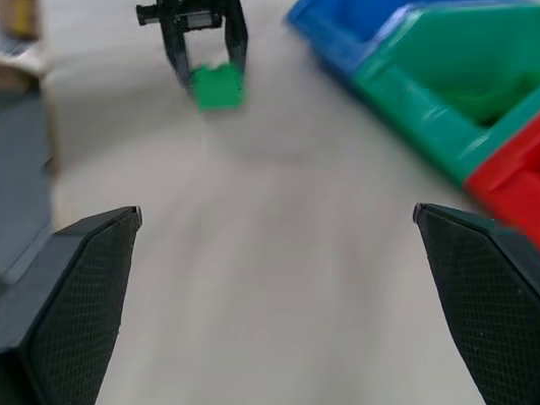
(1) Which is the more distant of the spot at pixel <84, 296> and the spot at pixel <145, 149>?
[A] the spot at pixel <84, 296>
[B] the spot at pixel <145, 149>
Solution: [B] the spot at pixel <145, 149>
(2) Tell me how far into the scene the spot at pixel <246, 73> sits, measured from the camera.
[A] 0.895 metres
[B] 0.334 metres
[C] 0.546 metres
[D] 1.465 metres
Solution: [B] 0.334 metres
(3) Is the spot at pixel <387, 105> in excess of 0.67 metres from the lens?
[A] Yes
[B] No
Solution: [B] No
